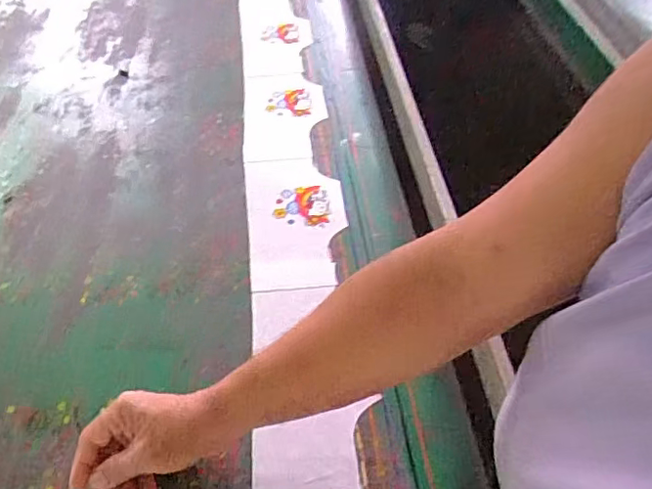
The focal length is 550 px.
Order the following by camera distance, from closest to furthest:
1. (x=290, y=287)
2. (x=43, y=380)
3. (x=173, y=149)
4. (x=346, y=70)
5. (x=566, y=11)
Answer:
(x=43, y=380) < (x=290, y=287) < (x=173, y=149) < (x=346, y=70) < (x=566, y=11)

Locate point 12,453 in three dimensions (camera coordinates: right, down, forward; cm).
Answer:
(-32.6, 21.8, 52.5)

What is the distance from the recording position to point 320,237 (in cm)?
74.1

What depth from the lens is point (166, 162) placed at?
2.695 ft

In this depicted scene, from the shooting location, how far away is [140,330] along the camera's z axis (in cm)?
63.2

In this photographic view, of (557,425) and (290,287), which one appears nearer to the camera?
(557,425)

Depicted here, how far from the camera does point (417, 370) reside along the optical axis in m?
0.49

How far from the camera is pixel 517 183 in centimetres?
43.2

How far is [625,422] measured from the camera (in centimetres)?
32.7

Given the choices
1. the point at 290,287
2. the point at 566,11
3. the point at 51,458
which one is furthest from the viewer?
the point at 566,11

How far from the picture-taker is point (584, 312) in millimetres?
345

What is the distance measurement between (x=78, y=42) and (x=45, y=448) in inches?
32.67

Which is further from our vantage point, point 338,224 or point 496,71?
point 496,71

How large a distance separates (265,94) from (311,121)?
102 mm

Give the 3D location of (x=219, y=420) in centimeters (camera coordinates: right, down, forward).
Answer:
(-9.6, 15.7, 47.7)

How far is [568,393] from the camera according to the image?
367mm

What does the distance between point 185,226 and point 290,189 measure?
0.535 ft

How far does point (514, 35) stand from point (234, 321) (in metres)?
1.28

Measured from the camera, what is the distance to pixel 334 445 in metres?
0.56

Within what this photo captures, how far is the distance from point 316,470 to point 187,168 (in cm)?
48.3

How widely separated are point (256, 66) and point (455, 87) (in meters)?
0.86

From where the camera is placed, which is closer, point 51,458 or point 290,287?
point 51,458

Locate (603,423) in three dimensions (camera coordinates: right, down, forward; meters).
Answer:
(0.157, 0.104, 0.341)
